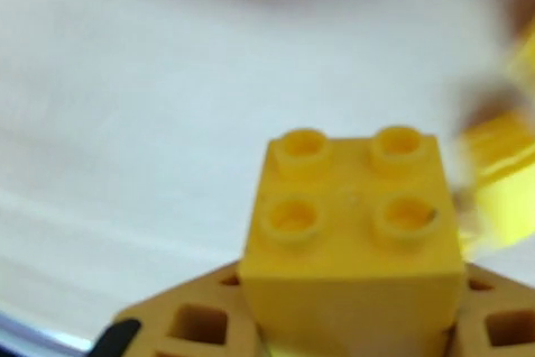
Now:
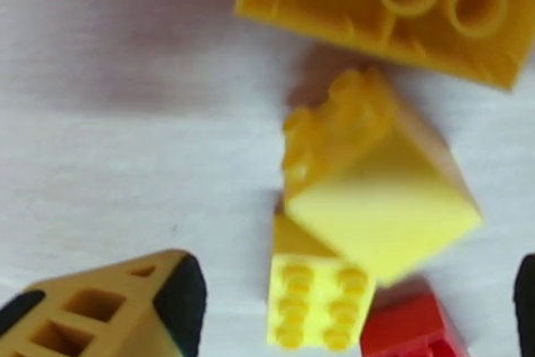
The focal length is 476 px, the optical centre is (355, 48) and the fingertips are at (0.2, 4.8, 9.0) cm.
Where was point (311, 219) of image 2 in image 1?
[502, 193]
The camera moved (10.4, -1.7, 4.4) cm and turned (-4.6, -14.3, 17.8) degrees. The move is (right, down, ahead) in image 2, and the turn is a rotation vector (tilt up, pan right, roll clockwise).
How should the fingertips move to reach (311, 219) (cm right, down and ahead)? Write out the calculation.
In image 1: (502, 193)
Lens distortion: small
Without the rotation = (502, 193) rotated by (4.6, 14.3, -17.8) degrees = (678, 92)
Disparity in x = 678 - 311 = 367 px
Pixels from centre = 678 - 355 = 323 px
Depth = (focal length × move right - pixels from centre × move ahead) / disparity = (476 × 10.4 - 323 × 4.4) / 367 = (4950.4 - 1421.2) / 367 = 3529.2 / 367 = 9.6 cm
Right of the camera ≈ -0.9 cm
Down from the camera ≈ 3.7 cm
From the fingertips = (right, down, depth) - fingertips = (-0.9, 3.7, 9.6) - (0.2, 4.8, 9.0) = (-1.1, -1.1, 0.6) cm
Between the fingers? maybe
